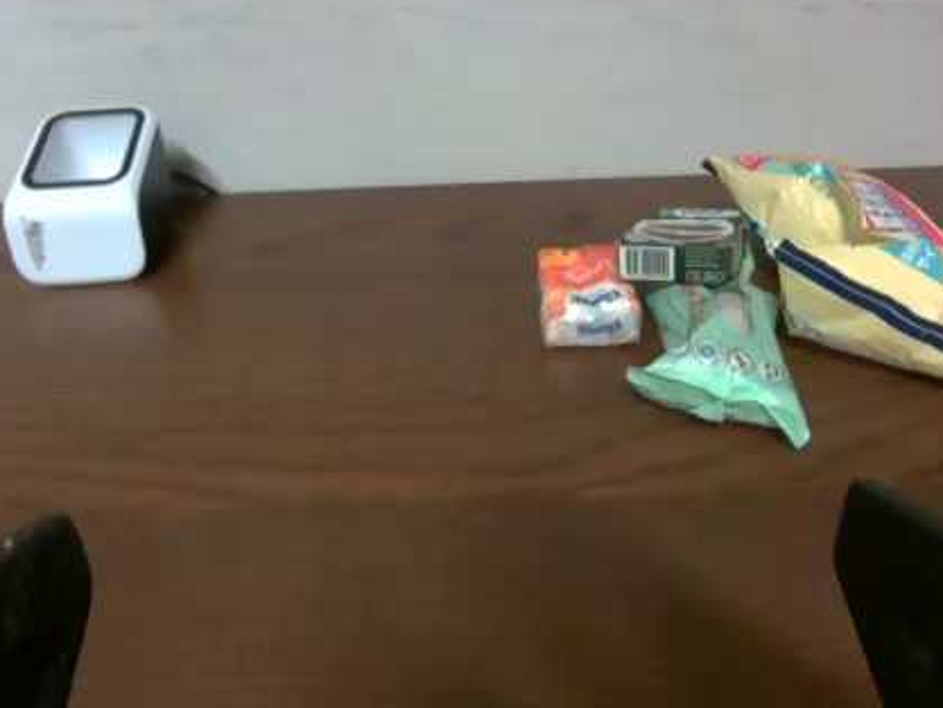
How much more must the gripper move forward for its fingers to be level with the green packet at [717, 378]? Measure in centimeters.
22.1

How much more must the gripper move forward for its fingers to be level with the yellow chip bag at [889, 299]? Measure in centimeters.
24.6

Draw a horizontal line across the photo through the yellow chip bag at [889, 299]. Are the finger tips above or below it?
below

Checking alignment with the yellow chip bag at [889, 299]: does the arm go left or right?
right

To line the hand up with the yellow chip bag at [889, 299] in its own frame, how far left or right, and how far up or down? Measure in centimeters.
right by 21.1, down by 7.4

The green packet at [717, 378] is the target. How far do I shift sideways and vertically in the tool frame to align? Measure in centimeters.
right by 12.5, down by 10.3

